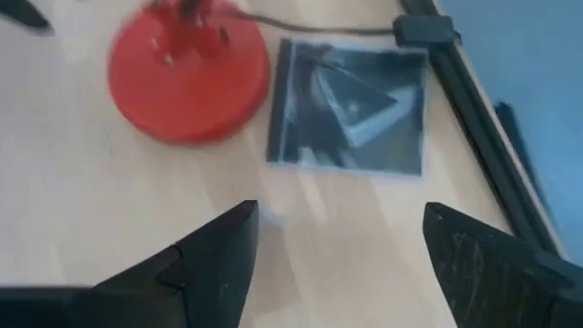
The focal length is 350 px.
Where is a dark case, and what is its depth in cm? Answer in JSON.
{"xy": [350, 109], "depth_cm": 32.7}
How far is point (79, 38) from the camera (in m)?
0.340
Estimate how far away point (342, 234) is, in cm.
31.0
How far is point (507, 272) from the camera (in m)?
0.067
